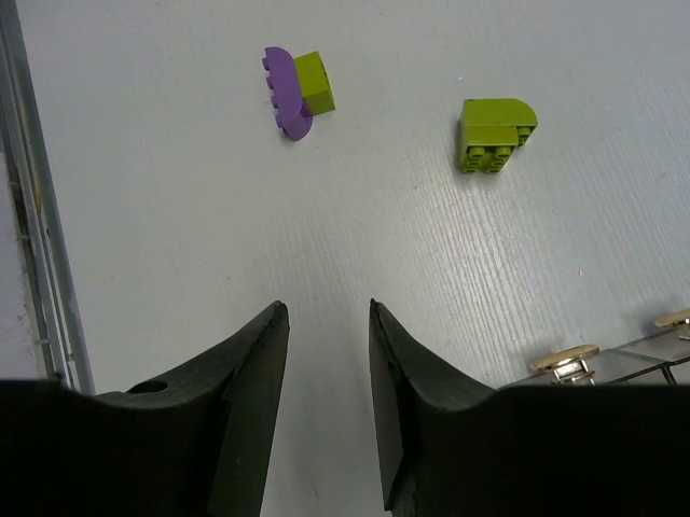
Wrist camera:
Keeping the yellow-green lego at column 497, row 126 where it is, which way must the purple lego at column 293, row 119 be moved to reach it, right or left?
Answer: right
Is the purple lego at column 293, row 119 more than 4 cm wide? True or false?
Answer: false
